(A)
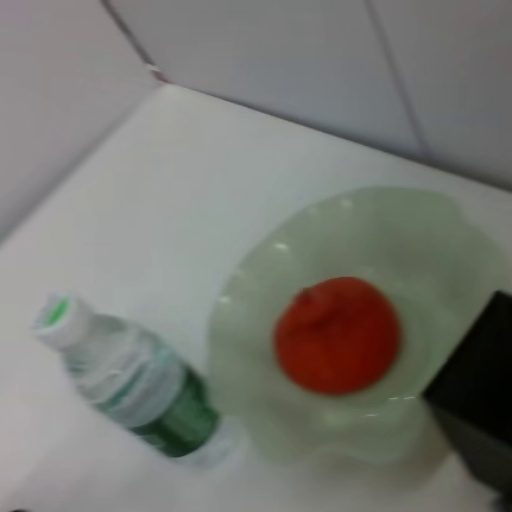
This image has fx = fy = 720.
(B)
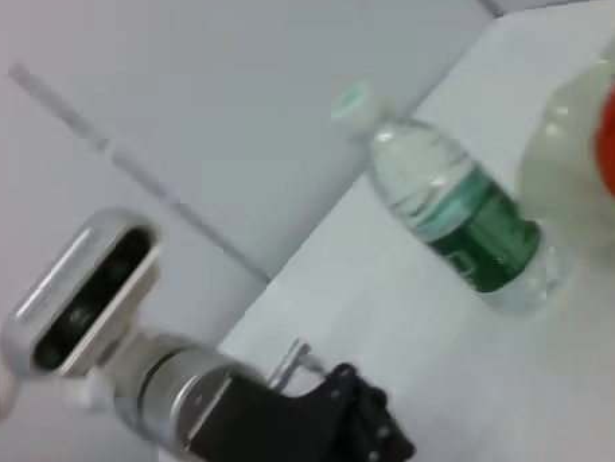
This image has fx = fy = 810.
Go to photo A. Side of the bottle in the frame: left.
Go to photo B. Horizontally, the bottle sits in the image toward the right.
